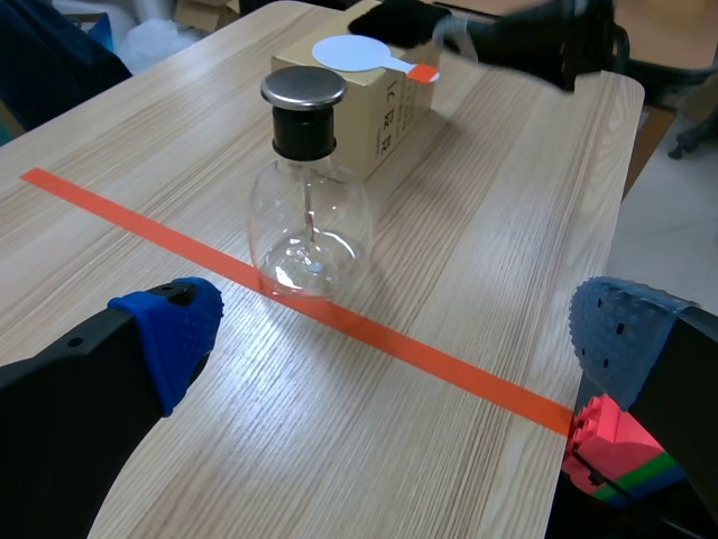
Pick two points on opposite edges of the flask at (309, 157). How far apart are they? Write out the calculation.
Real size ≈ 16.2 cm
Endpoints: (309, 66), (309, 297)
Size in the image = 297 − 66 = 231 px
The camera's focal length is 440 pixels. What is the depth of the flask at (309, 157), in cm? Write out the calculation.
Distance from the camera = focal length × real size ÷ size in the image = 440 × 16.2 ÷ 231 = 30.9 cm
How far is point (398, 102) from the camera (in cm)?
43.1
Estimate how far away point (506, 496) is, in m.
0.258
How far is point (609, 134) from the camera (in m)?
0.506
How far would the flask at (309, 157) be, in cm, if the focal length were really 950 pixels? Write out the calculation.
Distance from the camera = focal length × real size ÷ size in the image = 950 × 16.2 ÷ 231 = 66.6 cm
